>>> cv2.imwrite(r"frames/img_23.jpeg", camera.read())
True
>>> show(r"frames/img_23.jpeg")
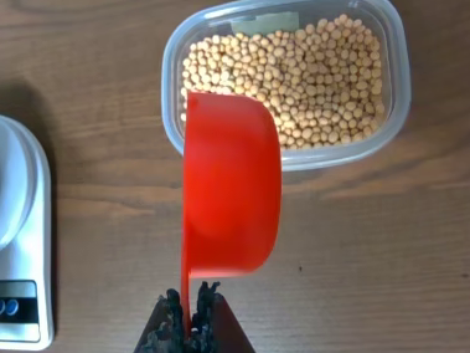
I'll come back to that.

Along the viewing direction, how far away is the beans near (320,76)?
29.3 centimetres.
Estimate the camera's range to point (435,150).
32.3 centimetres.
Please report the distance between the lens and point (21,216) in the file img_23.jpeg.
33.2 centimetres.
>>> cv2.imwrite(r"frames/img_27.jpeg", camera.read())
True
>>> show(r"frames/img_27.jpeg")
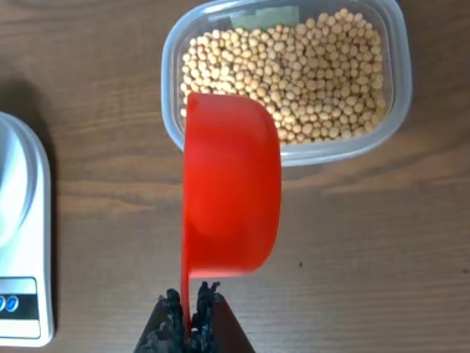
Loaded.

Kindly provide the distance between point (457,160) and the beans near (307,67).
13.0 centimetres.
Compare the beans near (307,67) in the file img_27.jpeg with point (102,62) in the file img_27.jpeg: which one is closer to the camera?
The beans near (307,67) in the file img_27.jpeg.
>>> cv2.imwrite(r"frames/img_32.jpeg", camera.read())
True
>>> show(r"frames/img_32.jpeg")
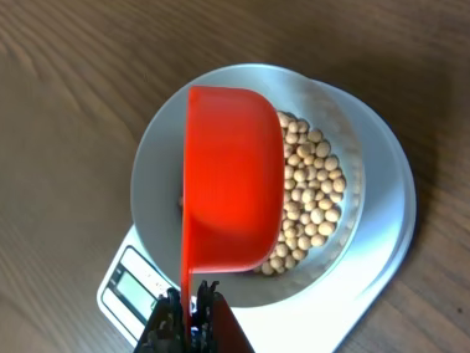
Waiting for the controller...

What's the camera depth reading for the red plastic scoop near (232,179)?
10.0 centimetres.
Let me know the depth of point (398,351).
23.8 centimetres.
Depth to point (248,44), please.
29.8 centimetres.
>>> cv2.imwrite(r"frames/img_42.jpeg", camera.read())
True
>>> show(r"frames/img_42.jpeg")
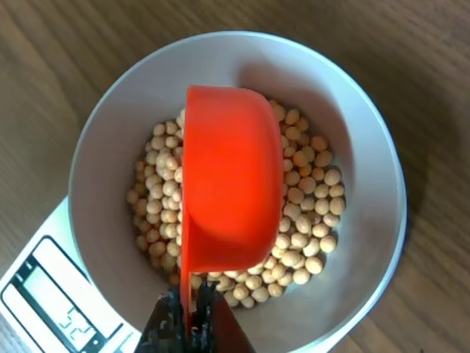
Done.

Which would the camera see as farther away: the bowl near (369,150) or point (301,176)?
Point (301,176).
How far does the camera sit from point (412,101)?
22.3 centimetres.
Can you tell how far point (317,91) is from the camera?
15.8 centimetres.
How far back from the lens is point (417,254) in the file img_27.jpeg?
31.0 centimetres.
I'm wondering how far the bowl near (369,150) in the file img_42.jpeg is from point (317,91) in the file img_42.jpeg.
3.0 centimetres.
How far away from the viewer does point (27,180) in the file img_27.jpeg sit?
33.2 centimetres.
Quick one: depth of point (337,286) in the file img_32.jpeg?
21.9 centimetres.
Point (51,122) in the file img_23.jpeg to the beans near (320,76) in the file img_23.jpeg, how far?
25.6 centimetres.
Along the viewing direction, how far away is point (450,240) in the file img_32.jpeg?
23.7 centimetres.
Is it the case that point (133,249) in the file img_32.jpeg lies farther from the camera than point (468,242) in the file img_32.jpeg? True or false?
True.
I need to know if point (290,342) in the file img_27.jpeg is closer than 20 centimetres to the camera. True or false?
False.
